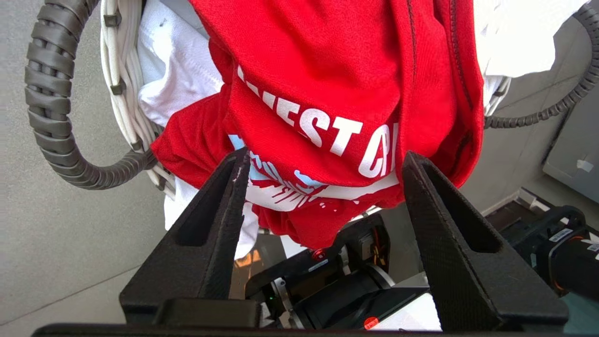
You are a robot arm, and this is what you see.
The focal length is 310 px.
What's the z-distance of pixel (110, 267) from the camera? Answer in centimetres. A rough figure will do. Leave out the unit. 66
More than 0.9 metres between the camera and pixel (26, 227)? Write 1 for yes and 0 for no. 0
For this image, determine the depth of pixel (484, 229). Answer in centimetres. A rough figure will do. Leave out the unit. 8
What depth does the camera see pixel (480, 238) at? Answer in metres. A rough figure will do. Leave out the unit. 0.08
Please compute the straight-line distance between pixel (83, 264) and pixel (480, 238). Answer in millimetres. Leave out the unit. 759
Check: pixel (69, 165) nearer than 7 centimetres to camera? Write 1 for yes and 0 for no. 0
